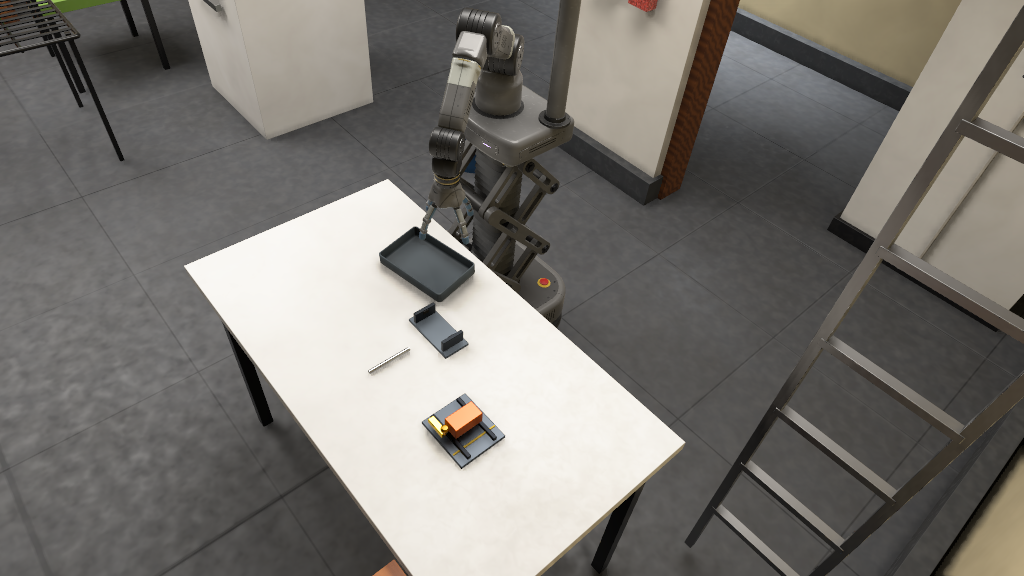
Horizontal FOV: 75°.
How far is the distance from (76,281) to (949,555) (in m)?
3.196

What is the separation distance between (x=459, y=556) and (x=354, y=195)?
3.613ft

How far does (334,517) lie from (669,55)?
84.50 inches

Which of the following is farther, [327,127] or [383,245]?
[327,127]

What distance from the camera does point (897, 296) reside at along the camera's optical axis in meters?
2.851

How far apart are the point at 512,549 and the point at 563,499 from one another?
14.6cm

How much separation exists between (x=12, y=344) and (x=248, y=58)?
1504 mm

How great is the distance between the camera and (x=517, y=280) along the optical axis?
7.631 feet

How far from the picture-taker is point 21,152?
309.9cm

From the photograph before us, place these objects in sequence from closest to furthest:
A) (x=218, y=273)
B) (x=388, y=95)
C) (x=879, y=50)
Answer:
(x=218, y=273), (x=388, y=95), (x=879, y=50)

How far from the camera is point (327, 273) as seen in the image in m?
1.718

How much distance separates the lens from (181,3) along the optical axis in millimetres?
4236

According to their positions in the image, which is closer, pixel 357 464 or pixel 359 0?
pixel 357 464

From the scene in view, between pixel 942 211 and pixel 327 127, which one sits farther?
pixel 327 127

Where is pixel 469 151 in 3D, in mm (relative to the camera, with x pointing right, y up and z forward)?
(-132, 422, 2056)

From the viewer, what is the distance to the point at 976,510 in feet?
7.154

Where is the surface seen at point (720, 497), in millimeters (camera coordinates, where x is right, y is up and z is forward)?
(547, -550, 1744)

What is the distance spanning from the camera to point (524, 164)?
6.245ft

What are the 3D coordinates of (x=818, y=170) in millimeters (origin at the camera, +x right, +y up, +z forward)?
(1595, 612, 3459)

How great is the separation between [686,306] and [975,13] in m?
1.435

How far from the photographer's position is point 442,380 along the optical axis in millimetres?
1514

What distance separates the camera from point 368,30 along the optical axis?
4.165 metres

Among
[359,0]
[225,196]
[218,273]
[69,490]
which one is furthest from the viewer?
[359,0]
